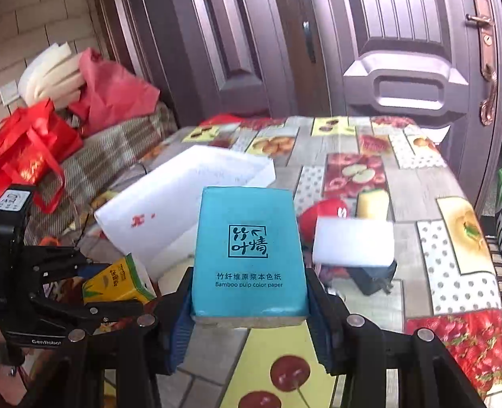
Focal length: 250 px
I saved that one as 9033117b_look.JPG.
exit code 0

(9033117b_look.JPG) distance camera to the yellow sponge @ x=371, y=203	29 centimetres.
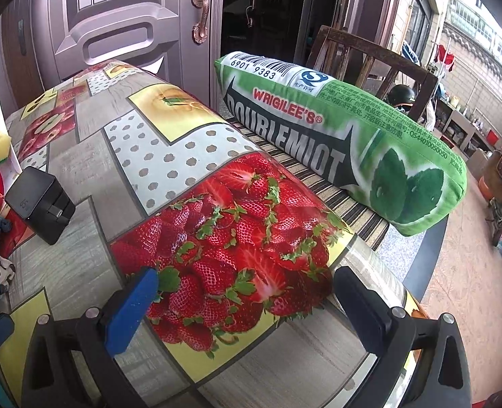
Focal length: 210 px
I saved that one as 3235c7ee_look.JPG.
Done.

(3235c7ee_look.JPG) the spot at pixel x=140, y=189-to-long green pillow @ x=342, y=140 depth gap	20 centimetres.
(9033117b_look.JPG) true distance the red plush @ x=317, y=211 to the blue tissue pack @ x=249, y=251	19 centimetres.
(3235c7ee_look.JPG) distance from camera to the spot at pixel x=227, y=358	8 centimetres.
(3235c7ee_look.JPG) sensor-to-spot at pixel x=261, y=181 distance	15 centimetres.
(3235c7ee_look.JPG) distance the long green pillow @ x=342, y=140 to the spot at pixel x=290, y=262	30 centimetres.
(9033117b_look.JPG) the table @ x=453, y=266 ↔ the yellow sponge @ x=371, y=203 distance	14 centimetres.
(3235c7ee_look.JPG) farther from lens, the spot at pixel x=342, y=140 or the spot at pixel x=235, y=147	The spot at pixel x=342, y=140.
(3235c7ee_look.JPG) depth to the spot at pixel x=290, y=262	11 centimetres.
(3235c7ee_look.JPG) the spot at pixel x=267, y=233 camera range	12 centimetres.
